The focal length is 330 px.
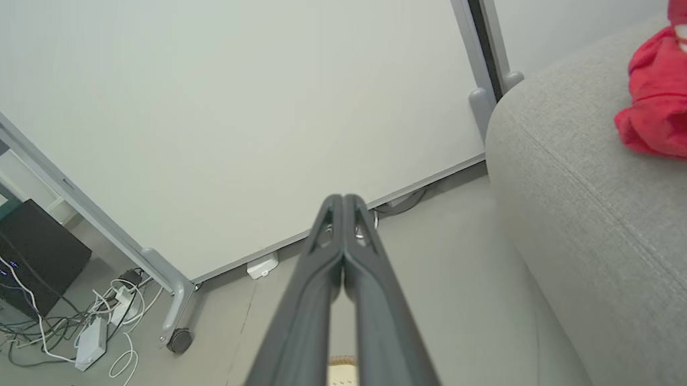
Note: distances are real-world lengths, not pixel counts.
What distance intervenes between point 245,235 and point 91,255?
5.809 feet

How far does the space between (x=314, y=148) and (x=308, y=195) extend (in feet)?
0.435

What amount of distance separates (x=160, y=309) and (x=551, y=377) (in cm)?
114.3

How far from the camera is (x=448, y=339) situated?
1.880ft

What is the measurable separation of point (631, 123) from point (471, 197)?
1.997 ft

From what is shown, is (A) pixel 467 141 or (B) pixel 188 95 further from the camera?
(A) pixel 467 141

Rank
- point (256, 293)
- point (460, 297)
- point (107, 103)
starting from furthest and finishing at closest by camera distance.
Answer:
point (256, 293), point (107, 103), point (460, 297)

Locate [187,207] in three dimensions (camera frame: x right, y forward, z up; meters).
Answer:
(-0.404, 0.848, -0.038)

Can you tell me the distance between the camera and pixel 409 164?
79.7cm

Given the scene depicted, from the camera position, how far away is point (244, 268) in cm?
106.0

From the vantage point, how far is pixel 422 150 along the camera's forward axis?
0.777 metres

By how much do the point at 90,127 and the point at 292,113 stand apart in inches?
17.95

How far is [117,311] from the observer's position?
1199 millimetres

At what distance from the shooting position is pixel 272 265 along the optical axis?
97.6 centimetres

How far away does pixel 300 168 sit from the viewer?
31.27 inches

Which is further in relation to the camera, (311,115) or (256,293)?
(256,293)

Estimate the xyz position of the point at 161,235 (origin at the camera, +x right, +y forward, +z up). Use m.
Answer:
(-0.499, 0.896, -0.116)

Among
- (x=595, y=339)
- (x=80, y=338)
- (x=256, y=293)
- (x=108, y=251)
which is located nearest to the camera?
(x=595, y=339)

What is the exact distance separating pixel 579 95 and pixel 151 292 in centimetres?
142.1

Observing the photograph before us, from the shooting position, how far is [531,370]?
1.558 feet

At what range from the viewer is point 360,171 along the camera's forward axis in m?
0.803

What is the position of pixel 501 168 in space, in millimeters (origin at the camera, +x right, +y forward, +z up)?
(203, 417, 32)

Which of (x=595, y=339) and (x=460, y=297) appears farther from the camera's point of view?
(x=460, y=297)
